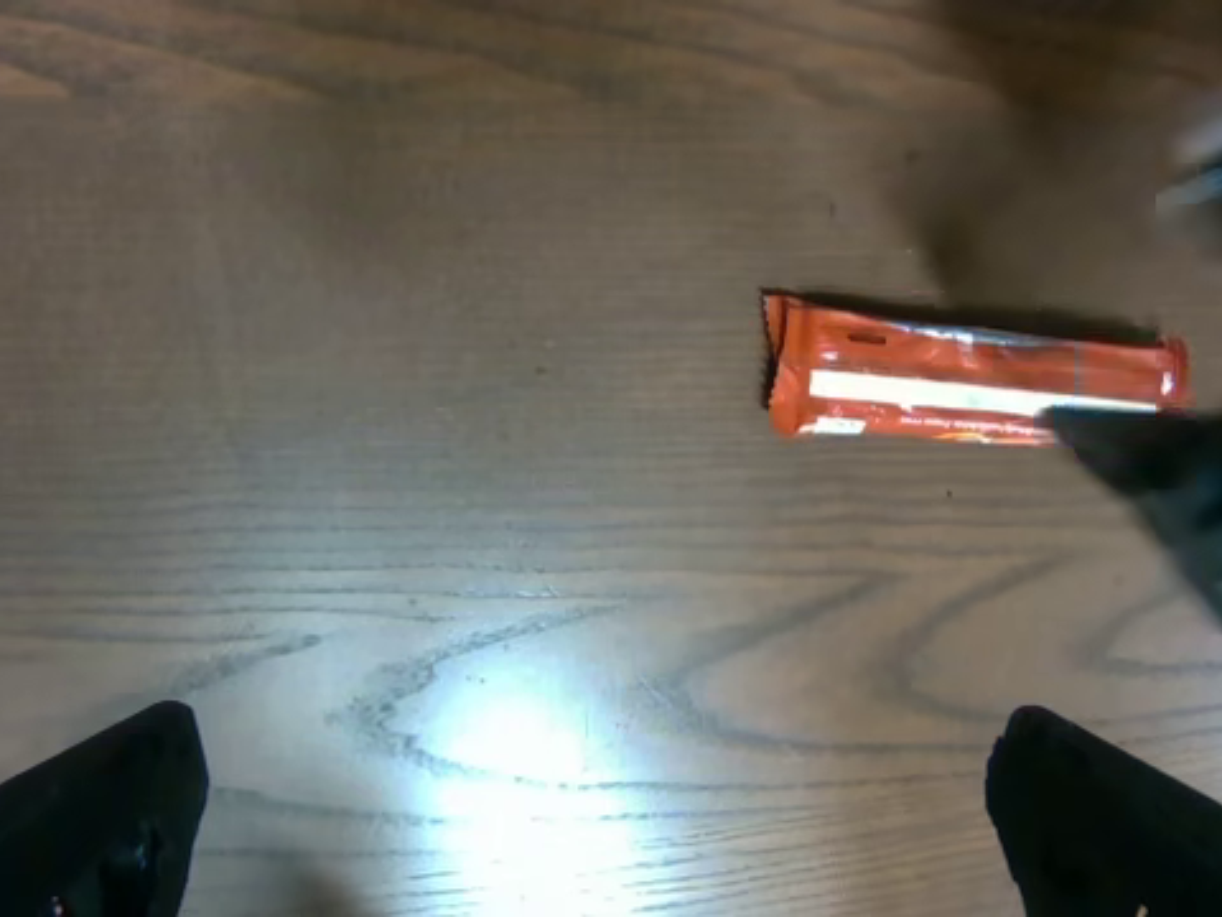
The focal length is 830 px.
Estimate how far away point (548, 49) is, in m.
0.28
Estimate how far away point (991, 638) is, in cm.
34.8
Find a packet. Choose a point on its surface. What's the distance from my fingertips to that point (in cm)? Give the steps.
Where the fingertips would meet: pixel (582, 753), depth ≈ 9.5 cm
Packet: pixel (887, 378), depth ≈ 31.0 cm
Ahead = object depth - fingertip depth = 31.0 - 9.5 = 21.5 cm
Right of the fingertips ≈ 11.2 cm
Down from the fingertips ≈ -6.5 cm
Total distance = √(ahead² + right² + down²) = √(21.5² + 11.2² + (-6.5)²) = 25.1 cm
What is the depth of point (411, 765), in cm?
30.1
